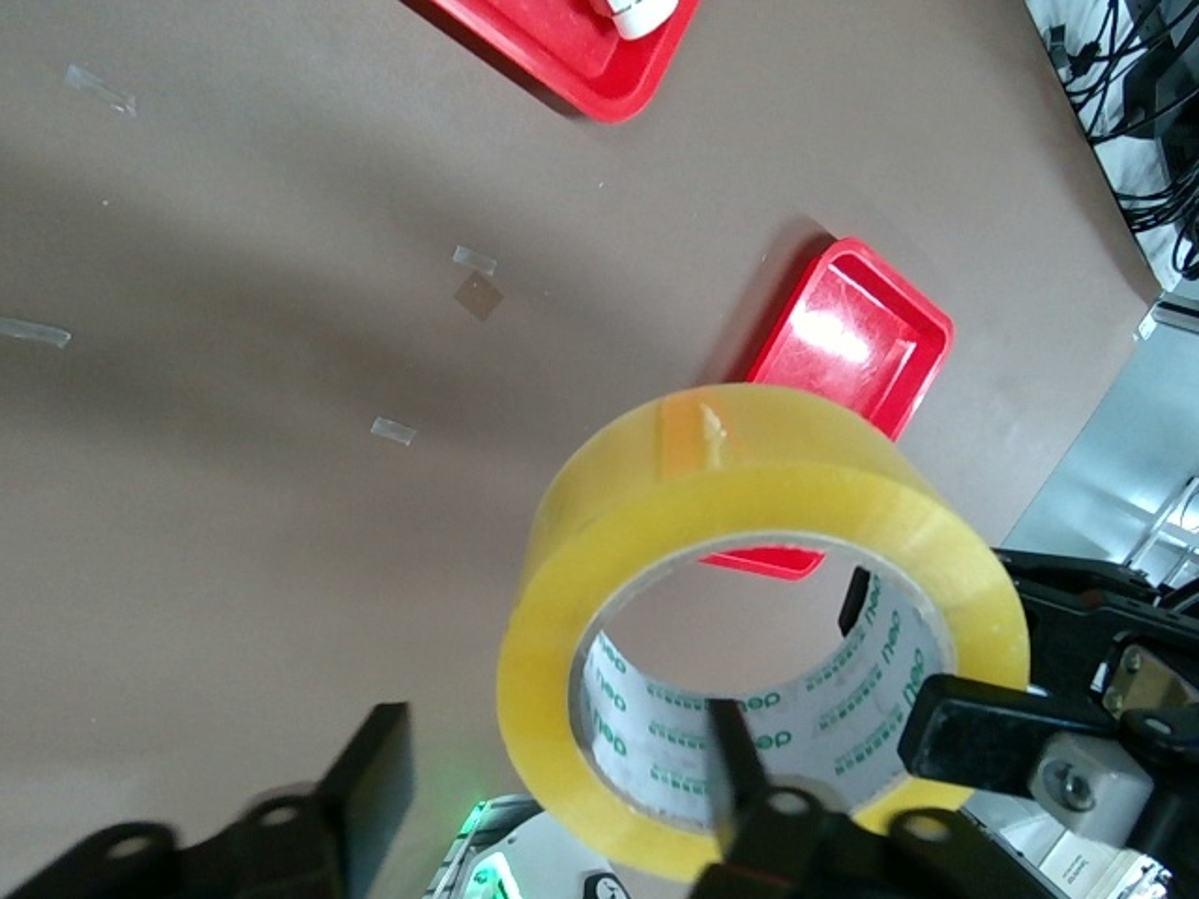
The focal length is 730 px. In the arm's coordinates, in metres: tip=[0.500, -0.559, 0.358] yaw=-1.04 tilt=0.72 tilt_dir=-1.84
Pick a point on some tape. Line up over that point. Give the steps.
Tape: pixel (731, 467)
Spot straight below the gripper: (503, 647)
Gap right in the picture ~ 0.053 m
Gap up in the picture ~ 0.048 m
Picture right, in the arm's axes = (cos(yaw), sin(yaw)) = (cos(-1.04), sin(-1.04)) = (0.506, -0.862)
Picture up, in the arm's axes = (-sin(yaw), cos(yaw)) = (0.862, 0.506)
Move = gap right * picture right + gap up * picture up = 0.053 * (0.506, -0.862) + 0.048 * (0.862, 0.506) = (0.068, -0.021) m
Goal = tip + move = (0.500, -0.559) + (0.068, -0.021) = (0.568, -0.580) m
Distance to move = sqrt(0.068**2 + (-0.021)**2) = 0.071 m
Lined up before the move (within 0.02 m)? 0.071 >= 0.02, so no
